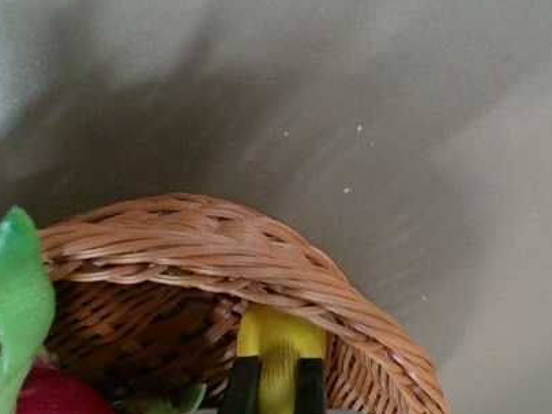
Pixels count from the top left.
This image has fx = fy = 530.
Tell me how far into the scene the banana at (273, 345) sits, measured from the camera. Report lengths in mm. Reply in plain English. Looks like 169mm.
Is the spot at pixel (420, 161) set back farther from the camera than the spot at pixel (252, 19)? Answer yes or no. yes
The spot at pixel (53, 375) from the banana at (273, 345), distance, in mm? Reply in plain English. ~106mm
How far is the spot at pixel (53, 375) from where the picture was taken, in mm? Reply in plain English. Somewhere near 221mm.
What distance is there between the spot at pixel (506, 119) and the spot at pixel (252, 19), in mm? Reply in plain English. Estimated: 108mm.
